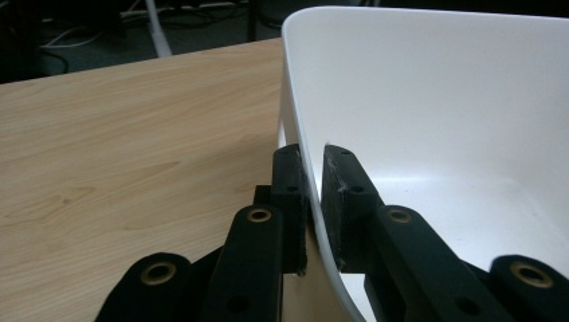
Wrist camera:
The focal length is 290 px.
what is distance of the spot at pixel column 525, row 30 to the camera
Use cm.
20.1 centimeters

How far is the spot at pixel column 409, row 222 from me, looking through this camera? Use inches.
2.7 inches

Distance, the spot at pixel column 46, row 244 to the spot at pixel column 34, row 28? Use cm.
188.7 centimeters

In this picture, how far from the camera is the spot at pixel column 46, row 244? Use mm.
212 millimeters

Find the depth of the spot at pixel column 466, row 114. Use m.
0.238 meters

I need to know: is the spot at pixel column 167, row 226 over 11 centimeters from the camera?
yes

